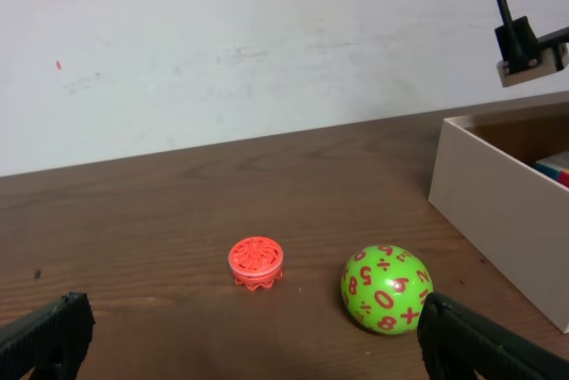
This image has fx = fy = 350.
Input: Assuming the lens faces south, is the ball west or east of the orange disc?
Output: west
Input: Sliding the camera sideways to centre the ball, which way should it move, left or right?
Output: right
